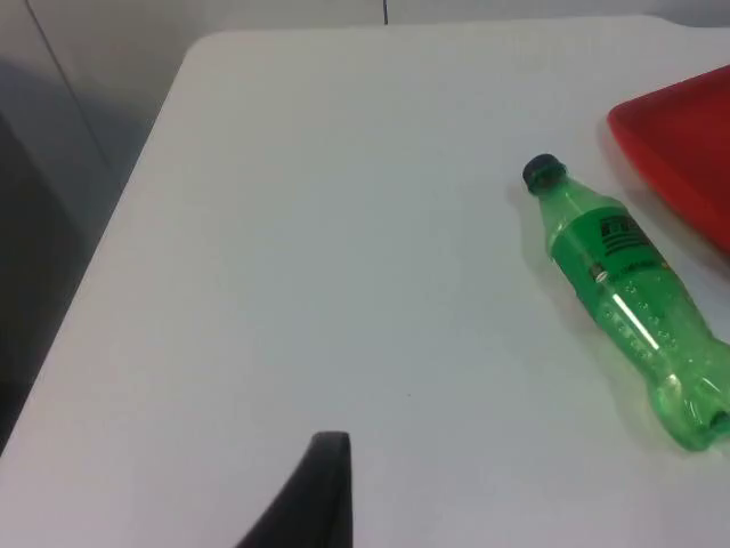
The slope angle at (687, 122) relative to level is 1°.
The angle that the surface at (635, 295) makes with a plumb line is 61°.
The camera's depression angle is 49°.
